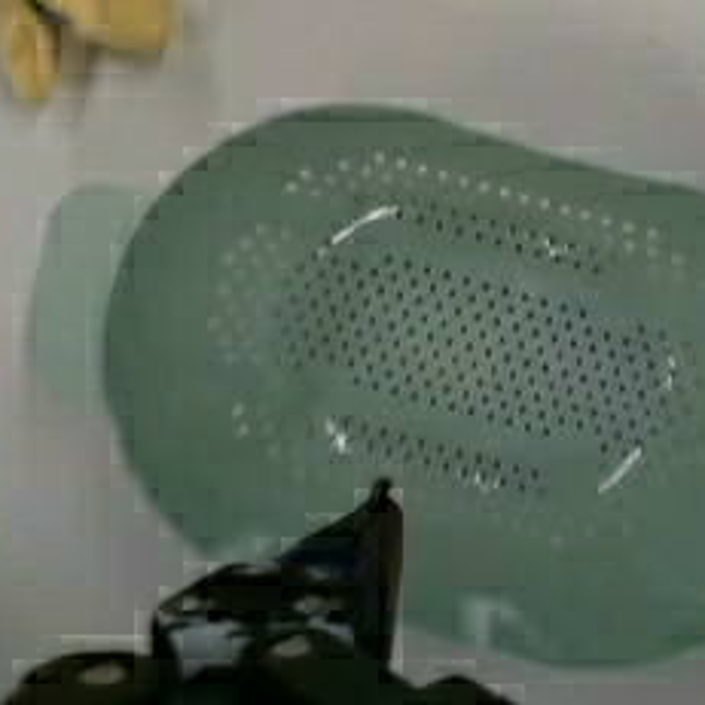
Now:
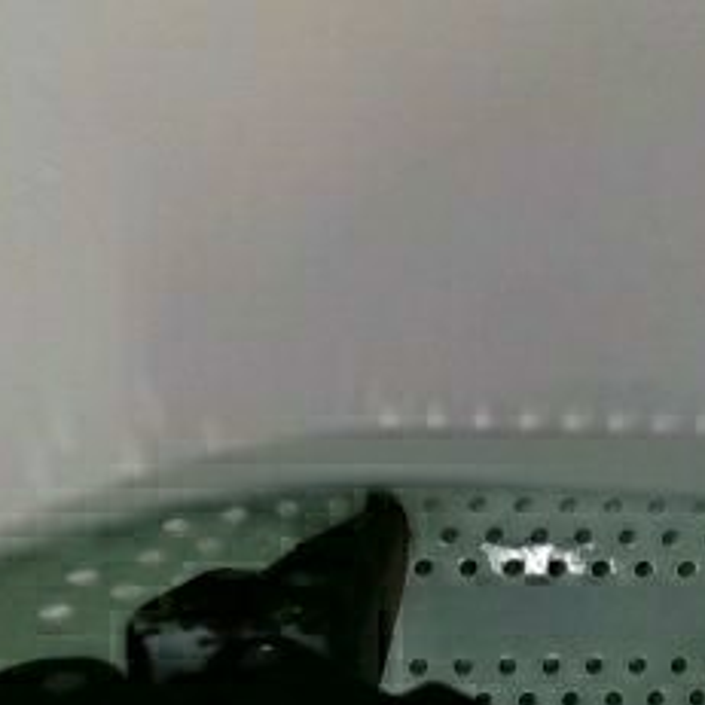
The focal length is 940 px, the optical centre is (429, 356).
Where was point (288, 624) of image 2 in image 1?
on the gripper
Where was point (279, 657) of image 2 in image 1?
on the gripper
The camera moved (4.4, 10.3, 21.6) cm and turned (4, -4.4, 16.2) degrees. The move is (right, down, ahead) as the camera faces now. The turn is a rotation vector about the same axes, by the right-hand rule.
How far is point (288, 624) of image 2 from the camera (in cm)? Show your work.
Match in image 1: it moves with the camera, so can't triangulate
Depth ≈ 11.1 cm
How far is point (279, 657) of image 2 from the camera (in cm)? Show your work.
Match in image 1: it moves with the camera, so can't triangulate
Depth ≈ 9.8 cm
